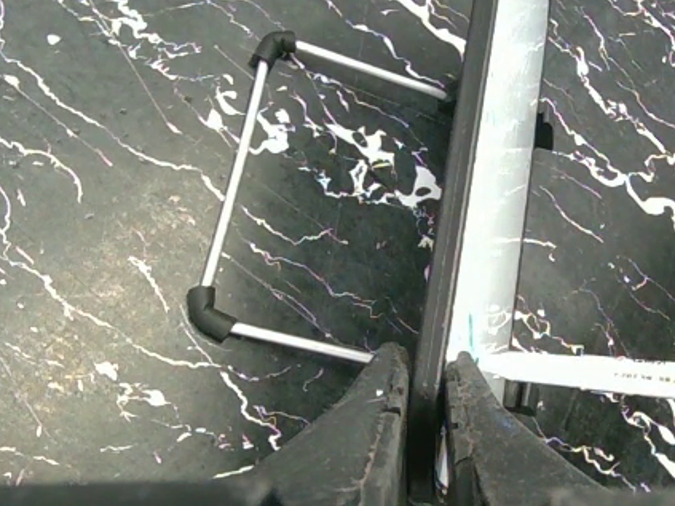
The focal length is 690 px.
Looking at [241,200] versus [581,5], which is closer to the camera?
[241,200]

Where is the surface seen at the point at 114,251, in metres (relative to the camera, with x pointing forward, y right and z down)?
(0.303, -0.091, 0.000)

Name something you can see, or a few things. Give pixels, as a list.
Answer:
- wire stand (232,201)

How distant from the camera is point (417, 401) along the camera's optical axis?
125 mm

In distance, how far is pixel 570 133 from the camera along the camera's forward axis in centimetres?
42.3

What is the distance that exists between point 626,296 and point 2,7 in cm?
35.3

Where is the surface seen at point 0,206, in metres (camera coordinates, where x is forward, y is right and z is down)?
(0.293, -0.131, -0.018)

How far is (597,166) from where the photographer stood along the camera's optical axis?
1.388 ft

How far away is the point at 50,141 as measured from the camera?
12.10 inches

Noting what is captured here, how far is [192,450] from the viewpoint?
0.29 m

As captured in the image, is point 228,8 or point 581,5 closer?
point 228,8

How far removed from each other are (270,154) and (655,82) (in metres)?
0.30

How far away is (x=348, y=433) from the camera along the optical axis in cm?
9.3

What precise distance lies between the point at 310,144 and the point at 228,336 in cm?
10.6

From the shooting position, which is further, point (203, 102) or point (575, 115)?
point (575, 115)

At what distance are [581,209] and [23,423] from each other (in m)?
0.31

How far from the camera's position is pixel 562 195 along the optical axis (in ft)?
1.33

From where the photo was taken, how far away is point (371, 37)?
1.265 feet
